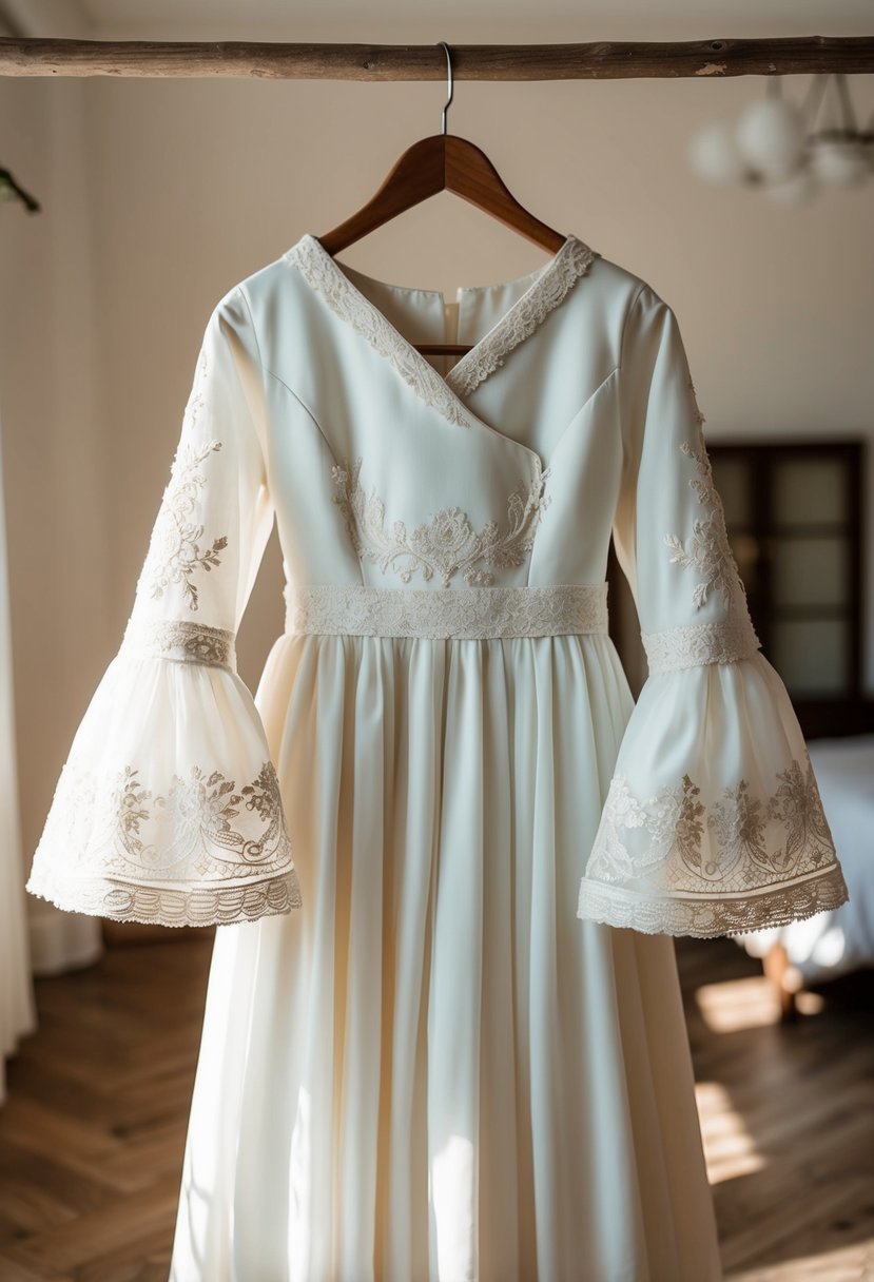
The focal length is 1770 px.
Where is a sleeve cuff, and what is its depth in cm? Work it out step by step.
Location: (168, 794)
Endpoints: (162, 925), (178, 624)
Apparent size = √((178 − 162)² + (925 − 624)²) = 301 px
Real size ≈ 26.5 cm
Depth = focal length × real size ÷ apparent size = 1770 × 26.5 ÷ 301 = 155.8 cm
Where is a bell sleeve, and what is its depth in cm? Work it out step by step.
Location: (695, 696)
Endpoints: (643, 286), (725, 932)
Apparent size = √((725 − 643)² + (932 − 286)²) = 651 px
Real size ≈ 59.2 cm
Depth = focal length × real size ÷ apparent size = 1770 × 59.2 ÷ 651 = 161.0 cm
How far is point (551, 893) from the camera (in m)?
1.648
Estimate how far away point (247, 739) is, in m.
1.580
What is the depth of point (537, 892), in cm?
165.0
